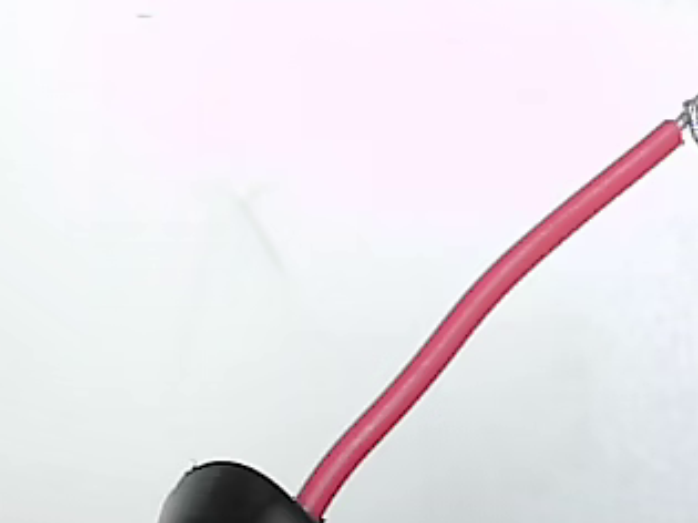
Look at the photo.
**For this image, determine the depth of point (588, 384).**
Roughly 24.0 centimetres from the viewpoint.

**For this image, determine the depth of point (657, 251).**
Roughly 24.8 centimetres from the viewpoint.

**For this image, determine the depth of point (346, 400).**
Roughly 23.9 centimetres from the viewpoint.

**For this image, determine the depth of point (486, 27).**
Roughly 26.1 centimetres from the viewpoint.

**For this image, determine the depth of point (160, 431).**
Roughly 23.8 centimetres from the viewpoint.

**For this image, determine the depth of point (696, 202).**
Roughly 25.1 centimetres from the viewpoint.

